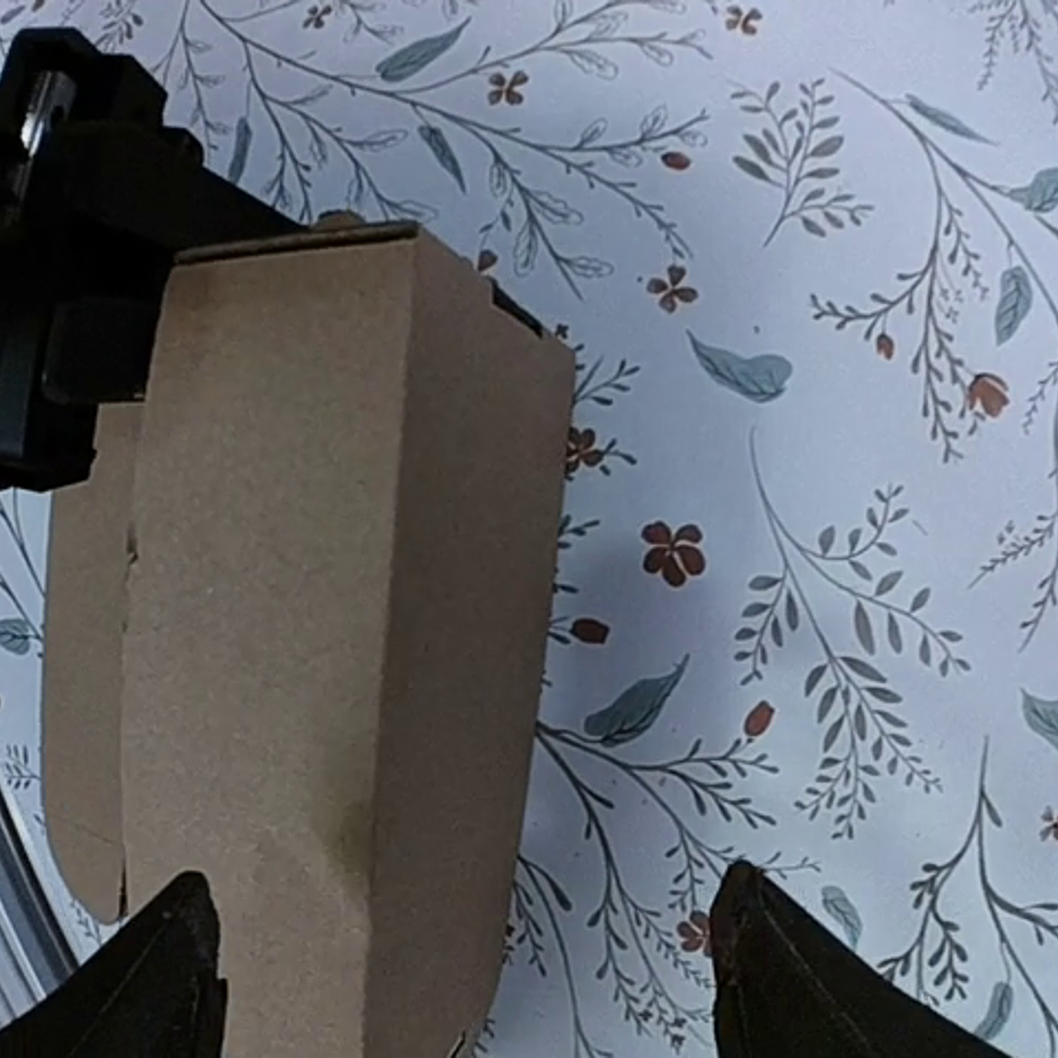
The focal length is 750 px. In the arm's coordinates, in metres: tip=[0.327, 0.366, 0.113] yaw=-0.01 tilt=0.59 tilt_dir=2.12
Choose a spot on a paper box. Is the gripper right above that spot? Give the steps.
Paper box: pixel (303, 556)
Where the gripper would land: (591, 746)
Offset right in the image ~ -0.026 m
Offset up in the image ~ 0.050 m
Image right, in the arm's axes = (cos(yaw), sin(yaw)) = (cos(-0.01), sin(-0.01)) = (1.000, -0.010)
Image up, in the arm's axes = (-sin(yaw), cos(yaw)) = (0.010, 1.000)
Move = offset right * image right + offset up * image up = -0.026 * (1.000, -0.010) + 0.050 * (0.010, 1.000) = (-0.025, 0.050) m
New position = tip + move = (0.327, 0.366) + (-0.025, 0.050) = (0.302, 0.416) m
Distance to move = sqrt((-0.025)**2 + 0.050**2) = 0.056 m
Lined up (within 0.02 m)? 0.056 >= 0.02, so no
